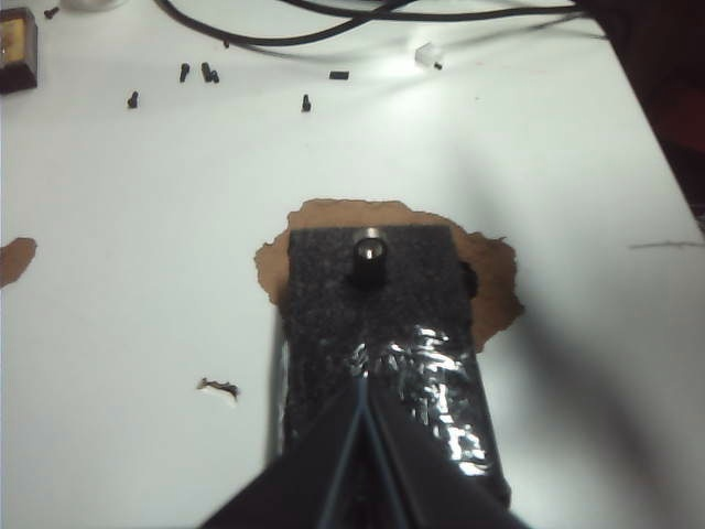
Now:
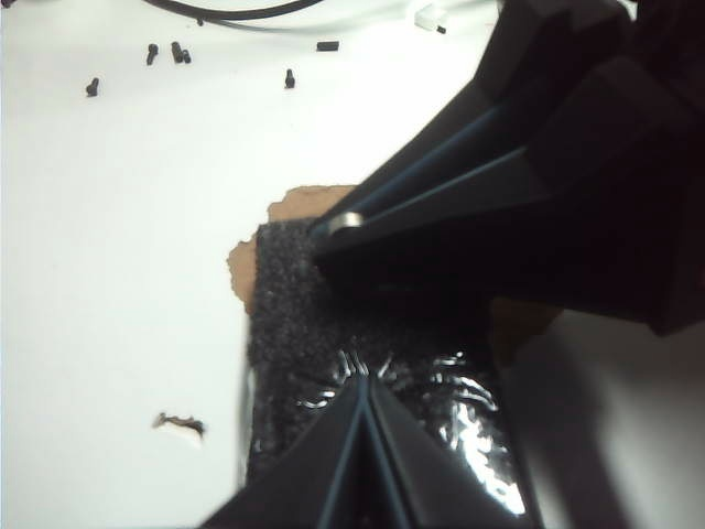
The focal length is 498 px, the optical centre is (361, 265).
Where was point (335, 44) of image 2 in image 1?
[345, 74]
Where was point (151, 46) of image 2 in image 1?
[184, 65]
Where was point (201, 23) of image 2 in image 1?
[227, 46]
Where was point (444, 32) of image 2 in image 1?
[440, 68]
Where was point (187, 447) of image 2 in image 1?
[224, 407]
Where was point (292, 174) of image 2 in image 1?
[308, 186]
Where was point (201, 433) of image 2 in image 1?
[235, 395]
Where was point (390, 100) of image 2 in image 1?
[393, 127]
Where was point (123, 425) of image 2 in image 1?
[173, 387]
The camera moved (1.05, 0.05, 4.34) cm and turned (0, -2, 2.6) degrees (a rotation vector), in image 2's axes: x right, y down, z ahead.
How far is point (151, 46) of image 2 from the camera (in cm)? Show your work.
In image 1: (184, 65)
Lens distortion: small
Corrected for the turn = (184, 65) rotated by (0, 2, -2.6) degrees = (195, 75)
Disparity in x = 195 − 151 = 44 px
Pixels from centre = 195 − 361 = -166 px
Depth = (focal length × move right − pixels from centre × move ahead) / disparity = (498 × 1.05 − (-166) × 4.34) / 44 = (522.9 − (-720.44)) / 44 = 1243.34 / 44 = 28.3 cm
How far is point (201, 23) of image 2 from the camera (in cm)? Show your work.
In image 1: (227, 46)
Lens distortion: small
Corrected for the turn = (227, 46) rotated by (0, 2, -2.6) degrees = (236, 54)
Disparity in x = 236 − 201 = 35 px
Pixels from centre = 236 − 361 = -125 px
Depth = (focal length × move right − pixels from centre × move ahead) / disparity = (498 × 1.05 − (-125) × 4.34) / 35 = (522.9 − (-542.5)) / 35 = 1065.4 / 35 = 30.4 cm
